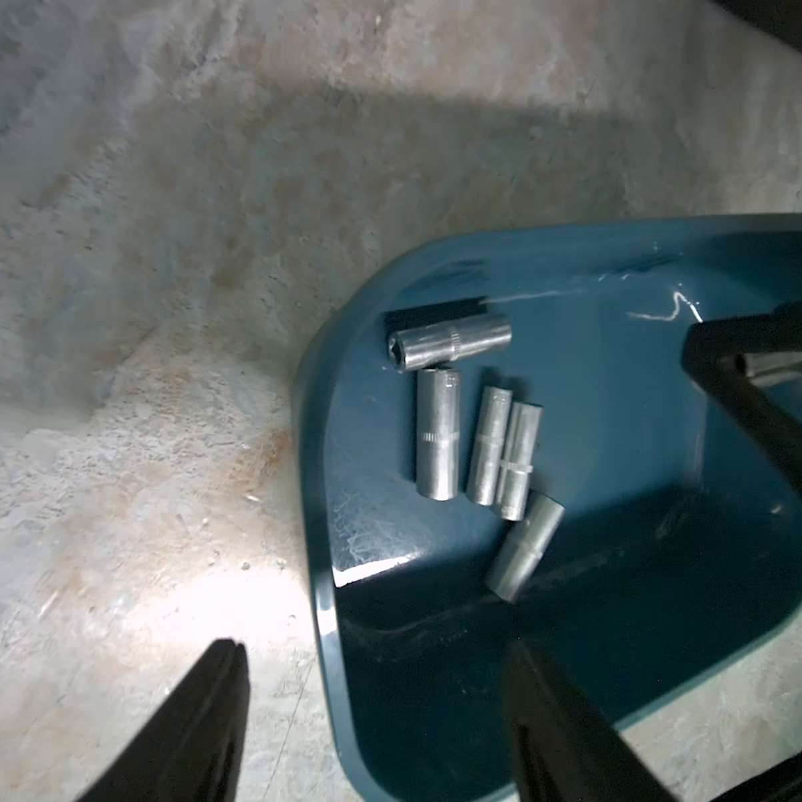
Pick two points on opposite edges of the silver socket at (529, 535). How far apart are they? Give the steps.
Actual size ≈ 4.7 cm
Opposite edges: (497, 595), (550, 498)
Size in the image = sqrt((550 - 497)^2 + (595 - 498)^2) = 111 px
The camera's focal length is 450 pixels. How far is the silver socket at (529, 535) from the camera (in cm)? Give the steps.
Depth = focal length * actual size / size in the image = 450 * 4.7 / 111 = 19.1 cm
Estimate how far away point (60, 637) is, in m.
0.148
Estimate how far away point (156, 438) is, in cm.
14.9
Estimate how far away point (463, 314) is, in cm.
18.1
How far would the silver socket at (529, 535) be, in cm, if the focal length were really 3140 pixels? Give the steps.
Depth = focal length * actual size / size in the image = 3140 * 4.7 / 111 = 133.0 cm
